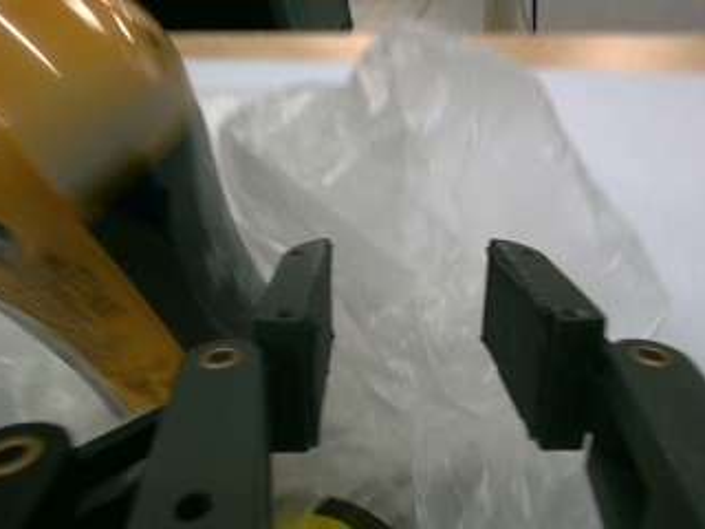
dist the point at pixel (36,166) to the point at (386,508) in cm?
12.3
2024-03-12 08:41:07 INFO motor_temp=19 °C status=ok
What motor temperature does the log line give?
The log line gives a motor temperature of 19 °C.
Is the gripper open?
Yes, there is a gap between its two jaws.
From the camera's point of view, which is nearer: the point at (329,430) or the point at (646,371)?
point at (646,371)
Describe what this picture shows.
Two black gripper jaws are held open over crumpled clear plastic, with a shiny orange and dark object on the left.
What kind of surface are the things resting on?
They are on a pale, flat surface with a light wood-coloured edge.
